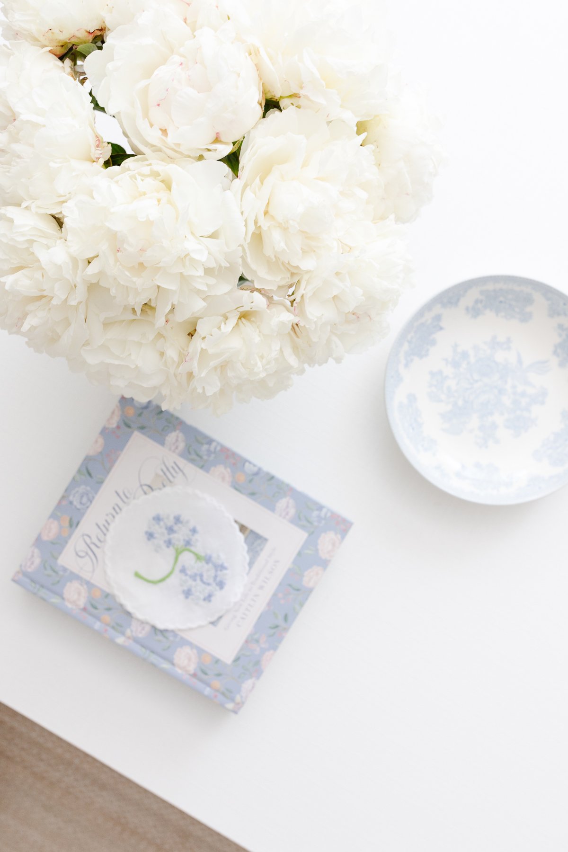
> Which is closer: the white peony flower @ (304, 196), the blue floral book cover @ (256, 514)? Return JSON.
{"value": "white peony flower"}
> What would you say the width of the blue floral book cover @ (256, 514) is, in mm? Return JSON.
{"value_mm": 224}
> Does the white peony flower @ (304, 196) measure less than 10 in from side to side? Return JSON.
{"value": true}
